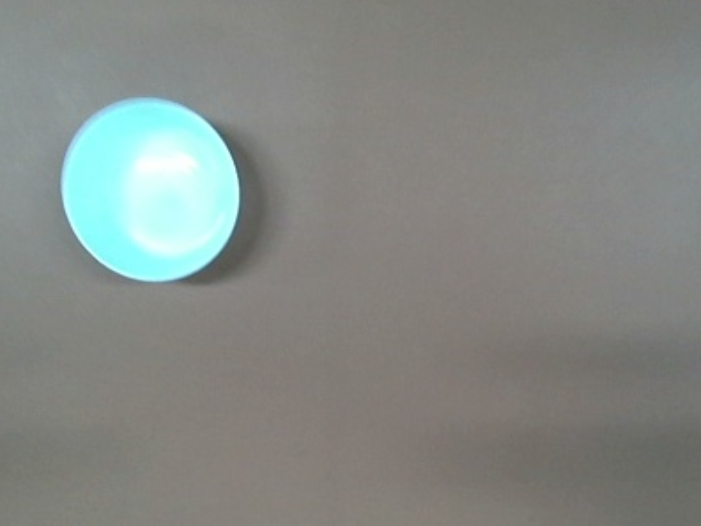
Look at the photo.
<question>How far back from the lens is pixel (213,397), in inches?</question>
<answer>Roughly 20.5 in.</answer>
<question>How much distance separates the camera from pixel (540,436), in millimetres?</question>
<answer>That's 517 mm.</answer>
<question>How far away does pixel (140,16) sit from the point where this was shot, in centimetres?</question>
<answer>Estimated at 50.2 cm.</answer>
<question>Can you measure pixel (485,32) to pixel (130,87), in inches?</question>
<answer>Somewhere around 10.1 in.</answer>
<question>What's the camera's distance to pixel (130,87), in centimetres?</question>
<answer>Looks like 50.6 cm.</answer>
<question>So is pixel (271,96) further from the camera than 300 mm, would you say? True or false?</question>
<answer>true</answer>
